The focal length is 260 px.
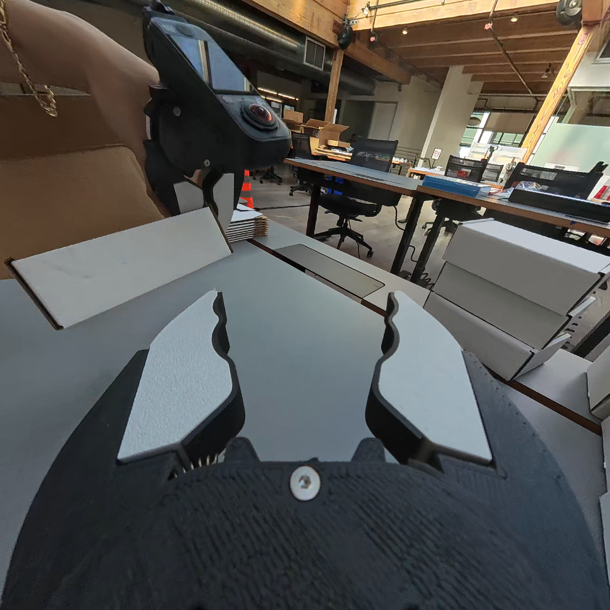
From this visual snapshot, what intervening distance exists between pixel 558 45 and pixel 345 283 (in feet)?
24.86

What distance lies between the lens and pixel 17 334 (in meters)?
0.29

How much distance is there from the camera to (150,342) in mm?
309

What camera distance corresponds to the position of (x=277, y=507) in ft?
0.15

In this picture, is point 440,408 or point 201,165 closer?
point 440,408

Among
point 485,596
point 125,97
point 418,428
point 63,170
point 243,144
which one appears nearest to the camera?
point 485,596

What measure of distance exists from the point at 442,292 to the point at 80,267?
0.43m

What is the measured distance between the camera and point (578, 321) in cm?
208.9

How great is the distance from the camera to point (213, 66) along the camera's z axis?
161mm

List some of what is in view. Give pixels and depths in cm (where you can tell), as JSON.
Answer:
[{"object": "box", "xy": [125, 264], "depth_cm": 20.4}, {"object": "table", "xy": [297, 330], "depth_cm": 36.8}, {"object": "orange cone", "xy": [247, 188]}]

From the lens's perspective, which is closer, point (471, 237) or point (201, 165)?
point (201, 165)

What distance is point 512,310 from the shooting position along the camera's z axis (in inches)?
12.81

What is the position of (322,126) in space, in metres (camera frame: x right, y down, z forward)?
(0.317, -3.205, 4.598)

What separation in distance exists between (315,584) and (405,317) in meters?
0.08

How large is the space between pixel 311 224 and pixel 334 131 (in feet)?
10.68

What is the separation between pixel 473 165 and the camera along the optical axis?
3078mm

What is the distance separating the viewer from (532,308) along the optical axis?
30.8 cm

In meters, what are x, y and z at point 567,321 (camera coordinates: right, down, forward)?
(0.296, 0.018, 0.288)
